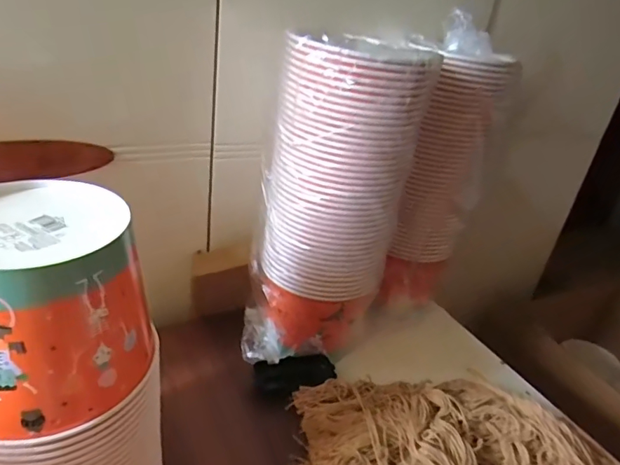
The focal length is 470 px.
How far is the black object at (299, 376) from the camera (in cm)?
63.4
